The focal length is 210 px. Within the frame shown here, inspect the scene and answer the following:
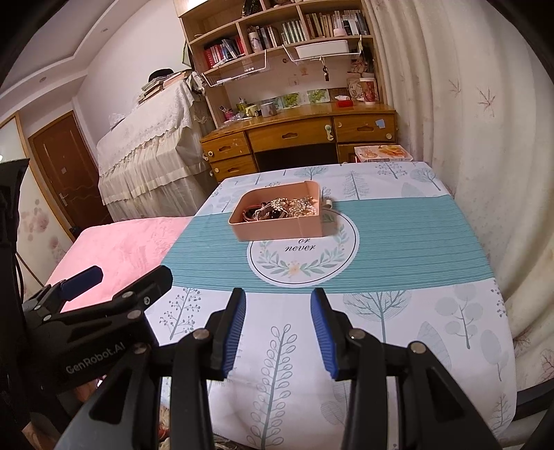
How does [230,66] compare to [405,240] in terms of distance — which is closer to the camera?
[405,240]

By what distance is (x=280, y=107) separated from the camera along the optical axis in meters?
1.423

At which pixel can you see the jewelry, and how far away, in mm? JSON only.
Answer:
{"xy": [284, 207], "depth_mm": 431}

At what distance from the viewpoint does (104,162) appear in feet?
5.199

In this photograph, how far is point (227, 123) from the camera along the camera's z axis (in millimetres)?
1370

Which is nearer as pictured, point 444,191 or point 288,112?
point 444,191

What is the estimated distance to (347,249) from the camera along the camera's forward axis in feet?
1.108

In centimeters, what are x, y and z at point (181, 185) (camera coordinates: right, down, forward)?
(-69.4, -38.0, 138.0)

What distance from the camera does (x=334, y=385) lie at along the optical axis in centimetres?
19.0

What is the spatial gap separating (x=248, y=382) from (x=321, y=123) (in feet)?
3.698

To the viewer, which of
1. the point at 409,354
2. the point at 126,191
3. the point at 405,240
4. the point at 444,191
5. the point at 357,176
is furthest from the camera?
the point at 126,191

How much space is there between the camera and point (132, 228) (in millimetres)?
942

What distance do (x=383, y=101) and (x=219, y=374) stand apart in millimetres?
1462

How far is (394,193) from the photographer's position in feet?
1.361

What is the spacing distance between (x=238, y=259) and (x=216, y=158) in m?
1.107

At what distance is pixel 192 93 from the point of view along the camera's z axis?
3.749 feet

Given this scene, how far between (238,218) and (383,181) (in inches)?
13.98

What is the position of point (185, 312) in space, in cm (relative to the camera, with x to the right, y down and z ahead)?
(-15.7, 12.7, 32.1)
